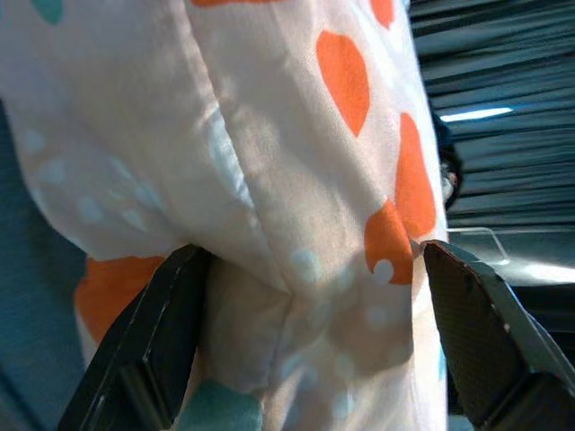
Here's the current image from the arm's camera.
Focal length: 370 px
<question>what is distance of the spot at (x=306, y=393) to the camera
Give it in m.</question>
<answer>0.089</answer>
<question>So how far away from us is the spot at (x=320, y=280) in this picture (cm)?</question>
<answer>8.4</answer>
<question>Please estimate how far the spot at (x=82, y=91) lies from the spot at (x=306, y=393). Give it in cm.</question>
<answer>8.5</answer>
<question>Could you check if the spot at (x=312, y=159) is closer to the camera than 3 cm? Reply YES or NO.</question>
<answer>NO</answer>
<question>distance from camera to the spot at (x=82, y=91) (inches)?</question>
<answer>3.0</answer>
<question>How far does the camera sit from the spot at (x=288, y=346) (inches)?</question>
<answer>3.4</answer>
